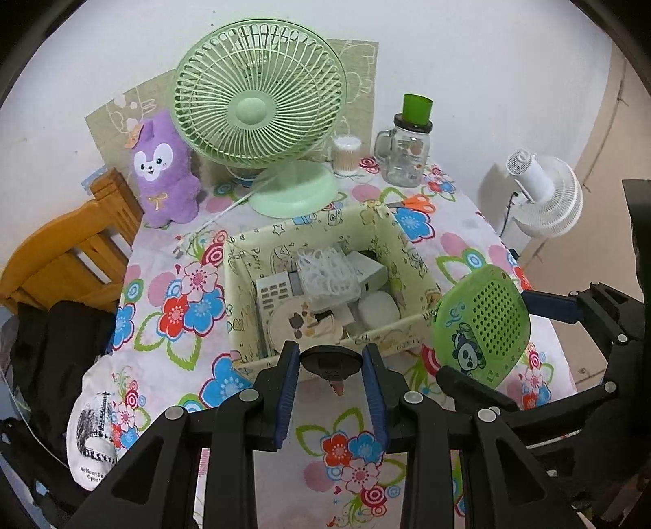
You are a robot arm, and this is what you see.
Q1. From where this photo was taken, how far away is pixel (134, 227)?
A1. ~43.9 cm.

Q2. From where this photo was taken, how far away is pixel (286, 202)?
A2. ~41.4 cm.

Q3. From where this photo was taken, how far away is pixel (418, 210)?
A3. ~42.7 cm.

